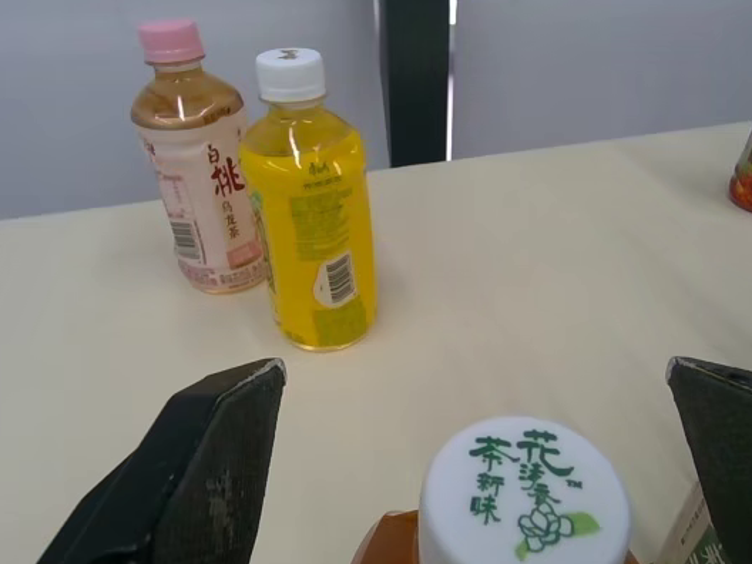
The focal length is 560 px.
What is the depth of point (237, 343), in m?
0.333
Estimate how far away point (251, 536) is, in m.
0.083
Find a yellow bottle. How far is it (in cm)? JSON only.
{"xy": [301, 154], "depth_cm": 25.7}
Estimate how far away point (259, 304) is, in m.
0.361
